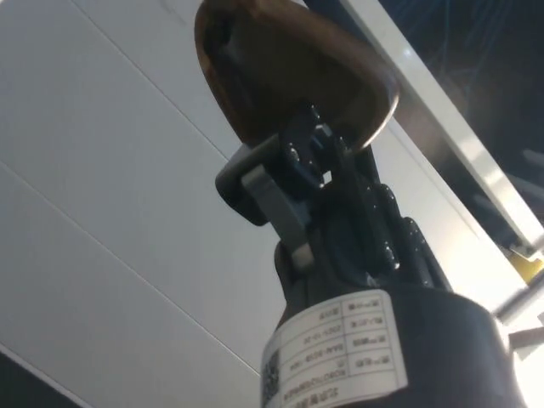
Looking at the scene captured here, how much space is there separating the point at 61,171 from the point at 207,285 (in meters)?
0.50

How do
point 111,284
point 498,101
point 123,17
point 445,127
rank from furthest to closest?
1. point 498,101
2. point 445,127
3. point 111,284
4. point 123,17

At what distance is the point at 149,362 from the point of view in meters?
1.53

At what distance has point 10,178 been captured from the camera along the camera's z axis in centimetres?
131.0

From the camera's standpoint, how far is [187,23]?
1.29 meters

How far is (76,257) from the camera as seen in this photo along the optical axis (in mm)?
1403

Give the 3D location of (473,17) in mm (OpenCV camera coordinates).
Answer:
(1185, -1160, 3089)

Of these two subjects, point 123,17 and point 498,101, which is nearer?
point 123,17

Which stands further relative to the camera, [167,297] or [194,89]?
[167,297]

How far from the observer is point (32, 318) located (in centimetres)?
142.2

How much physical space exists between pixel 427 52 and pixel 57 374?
2713 mm

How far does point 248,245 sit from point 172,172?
30.4 centimetres

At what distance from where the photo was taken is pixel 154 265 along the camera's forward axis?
1.46m

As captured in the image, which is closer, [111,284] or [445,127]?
[111,284]

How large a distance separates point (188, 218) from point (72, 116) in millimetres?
394

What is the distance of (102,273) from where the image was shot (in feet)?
4.69

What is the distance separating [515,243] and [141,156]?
1.73 m

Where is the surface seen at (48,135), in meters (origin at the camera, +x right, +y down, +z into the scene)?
(-0.562, -0.193, 1.297)

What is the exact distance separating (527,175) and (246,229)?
2240 mm

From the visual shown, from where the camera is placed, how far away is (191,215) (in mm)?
1436

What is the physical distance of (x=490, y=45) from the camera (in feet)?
10.06

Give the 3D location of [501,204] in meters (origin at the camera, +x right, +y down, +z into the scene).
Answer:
(0.882, -0.034, 2.015)

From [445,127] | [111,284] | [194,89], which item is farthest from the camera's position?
[445,127]
